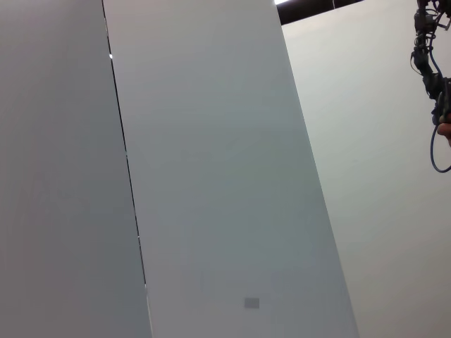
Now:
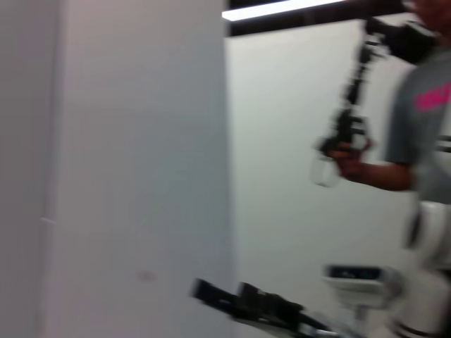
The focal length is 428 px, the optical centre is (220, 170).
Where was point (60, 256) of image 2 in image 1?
[156, 292]
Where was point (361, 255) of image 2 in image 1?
[443, 241]
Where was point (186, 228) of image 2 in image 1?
[280, 245]
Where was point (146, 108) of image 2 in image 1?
[219, 122]
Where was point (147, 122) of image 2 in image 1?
[222, 137]
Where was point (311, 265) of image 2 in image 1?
[389, 257]
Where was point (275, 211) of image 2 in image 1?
[341, 206]
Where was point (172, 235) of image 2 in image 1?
[266, 255]
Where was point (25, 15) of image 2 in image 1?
[84, 46]
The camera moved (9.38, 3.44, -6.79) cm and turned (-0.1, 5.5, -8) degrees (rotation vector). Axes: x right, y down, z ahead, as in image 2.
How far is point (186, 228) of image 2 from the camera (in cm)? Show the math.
Match in image 1: (280, 245)
Lens distortion: small
With the camera's turn undone = (280, 245) rotated by (0.1, -5.5, 8) degrees = (228, 248)
Disparity in x = 228 - 186 = 42 px
Pixels from centre = 228 - 220 = 8 px
Depth = (focal length * move right - pixels from centre * move ahead) / disparity = (428 * 9.38 - 8 * (-6.79)) / 42 = (4014.64 - (-54.32)) / 42 = 4068.96 / 42 = 96.9 cm
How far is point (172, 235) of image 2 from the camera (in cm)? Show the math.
Match in image 1: (266, 255)
Lens distortion: small
With the camera's turn undone = (266, 255) rotated by (0.1, -5.5, 8) degrees = (213, 257)
Disparity in x = 213 - 172 = 41 px
Pixels from centre = 213 - 220 = -7 px
Depth = (focal length * move right - pixels from centre * move ahead) / disparity = (428 * 9.38 - (-7) * (-6.79)) / 41 = (4014.64 - 47.53) / 41 = 3967.11 / 41 = 96.8 cm
